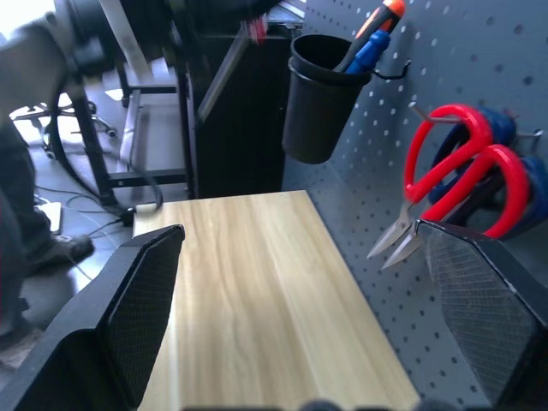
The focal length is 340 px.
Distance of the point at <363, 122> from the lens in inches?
Roughly 15.6 in.
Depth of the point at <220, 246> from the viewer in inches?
Roughly 19.1 in.
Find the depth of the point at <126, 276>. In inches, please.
Roughly 2.8 in.
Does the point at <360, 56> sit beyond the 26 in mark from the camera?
No.
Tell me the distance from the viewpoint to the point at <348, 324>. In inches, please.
Roughly 15.7 in.
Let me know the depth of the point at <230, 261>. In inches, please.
Roughly 18.2 in.
